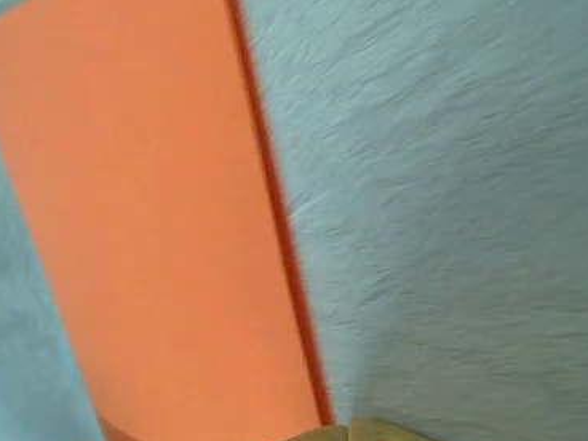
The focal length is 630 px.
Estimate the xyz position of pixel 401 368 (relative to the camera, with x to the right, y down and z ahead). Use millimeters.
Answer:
(14, 19, 81)

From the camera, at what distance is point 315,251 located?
8.8 centimetres

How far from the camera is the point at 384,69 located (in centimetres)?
7.0

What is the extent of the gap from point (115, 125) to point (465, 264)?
7.7 centimetres

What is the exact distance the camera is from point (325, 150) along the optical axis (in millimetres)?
81

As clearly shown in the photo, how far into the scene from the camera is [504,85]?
0.194 feet

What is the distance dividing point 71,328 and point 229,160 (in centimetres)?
10.3

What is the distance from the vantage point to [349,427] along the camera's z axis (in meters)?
0.09

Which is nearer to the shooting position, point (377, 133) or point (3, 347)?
point (377, 133)

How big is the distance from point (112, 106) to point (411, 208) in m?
0.07

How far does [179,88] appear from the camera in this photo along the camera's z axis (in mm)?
101

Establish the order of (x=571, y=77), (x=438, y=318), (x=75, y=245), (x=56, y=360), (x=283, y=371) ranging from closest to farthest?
1. (x=571, y=77)
2. (x=438, y=318)
3. (x=283, y=371)
4. (x=75, y=245)
5. (x=56, y=360)

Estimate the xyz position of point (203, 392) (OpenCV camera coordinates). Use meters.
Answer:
(-0.018, 0.034, 0.126)

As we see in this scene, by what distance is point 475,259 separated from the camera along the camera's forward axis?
0.07 m

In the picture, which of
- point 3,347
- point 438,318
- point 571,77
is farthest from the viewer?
point 3,347

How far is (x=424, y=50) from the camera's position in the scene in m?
0.07

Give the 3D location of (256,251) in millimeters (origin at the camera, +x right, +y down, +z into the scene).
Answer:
(-6, 5, 98)

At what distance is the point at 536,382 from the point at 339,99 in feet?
0.13

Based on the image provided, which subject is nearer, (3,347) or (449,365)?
(449,365)

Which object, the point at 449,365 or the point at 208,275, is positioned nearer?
the point at 449,365

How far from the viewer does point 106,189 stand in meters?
0.13
